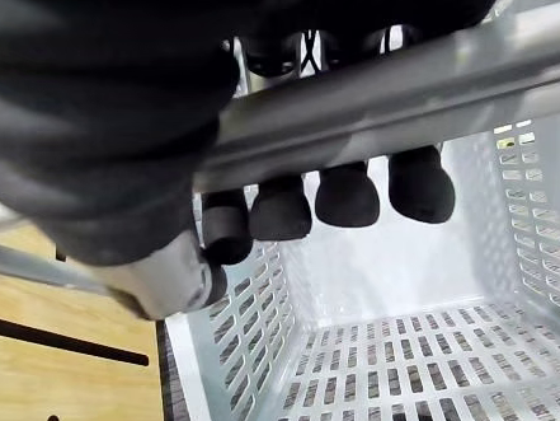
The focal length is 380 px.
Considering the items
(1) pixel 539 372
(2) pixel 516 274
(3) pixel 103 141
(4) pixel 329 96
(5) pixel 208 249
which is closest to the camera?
(3) pixel 103 141

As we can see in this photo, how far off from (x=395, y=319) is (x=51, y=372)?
43.9 cm

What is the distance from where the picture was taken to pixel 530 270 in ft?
1.05

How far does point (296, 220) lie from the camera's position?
0.12m

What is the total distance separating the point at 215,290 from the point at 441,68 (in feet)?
0.26

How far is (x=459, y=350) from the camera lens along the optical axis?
294 millimetres

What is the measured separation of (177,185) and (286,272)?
0.31m

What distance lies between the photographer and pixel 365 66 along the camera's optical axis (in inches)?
3.09

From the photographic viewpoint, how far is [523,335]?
28.9 cm

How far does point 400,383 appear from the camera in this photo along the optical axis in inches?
10.96

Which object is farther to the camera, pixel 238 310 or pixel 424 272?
pixel 424 272

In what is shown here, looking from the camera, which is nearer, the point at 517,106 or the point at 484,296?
the point at 517,106

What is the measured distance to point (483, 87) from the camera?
0.07 m

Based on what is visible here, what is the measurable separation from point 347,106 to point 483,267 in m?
0.33

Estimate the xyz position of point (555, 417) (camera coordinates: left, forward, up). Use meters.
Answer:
(-0.152, 0.216, -0.115)

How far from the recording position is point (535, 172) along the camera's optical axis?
27.8cm

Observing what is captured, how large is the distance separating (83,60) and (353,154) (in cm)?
6.1

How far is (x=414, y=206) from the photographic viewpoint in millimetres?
113

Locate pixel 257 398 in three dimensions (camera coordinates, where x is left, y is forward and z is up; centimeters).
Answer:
(1.7, 28.0, -13.6)

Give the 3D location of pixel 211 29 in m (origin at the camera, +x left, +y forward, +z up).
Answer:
(0.009, 0.050, 0.023)

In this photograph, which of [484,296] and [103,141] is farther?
[484,296]

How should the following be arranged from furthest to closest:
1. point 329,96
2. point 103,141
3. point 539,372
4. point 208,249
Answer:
1. point 539,372
2. point 208,249
3. point 329,96
4. point 103,141

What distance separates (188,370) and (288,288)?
0.527 feet
